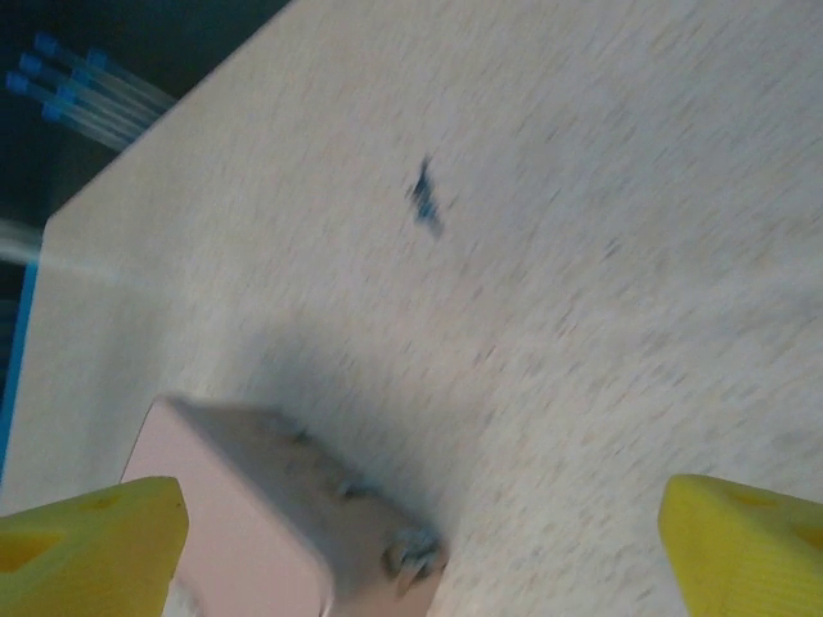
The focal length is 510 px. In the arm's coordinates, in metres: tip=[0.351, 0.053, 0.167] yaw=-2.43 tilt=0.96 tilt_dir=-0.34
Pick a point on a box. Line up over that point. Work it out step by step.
Box: at (244, 514)
Spot straight below the gripper: (632, 489)
Gap right in the image ≈ -0.147 m
Gap up in the image ≈ -0.009 m
Image right, in the arm's axes = (cos(yaw), sin(yaw)) = (cos(-2.43), sin(-2.43)) = (-0.757, -0.653)
Image up, in the arm's axes = (-sin(yaw), cos(yaw)) = (0.653, -0.757)
Move = gap right × image right + gap up × image up = -0.147 × (-0.757, -0.653) + (-0.009) × (0.653, -0.757) = (0.105, 0.103) m
New position = tip + move = (0.351, 0.053) + (0.105, 0.103) = (0.456, 0.156) m
Length of the move = √(0.105² + 0.103²) = 0.147 m
Lined up before moving (within 0.02 m)? 0.147 ≥ 0.02, so no
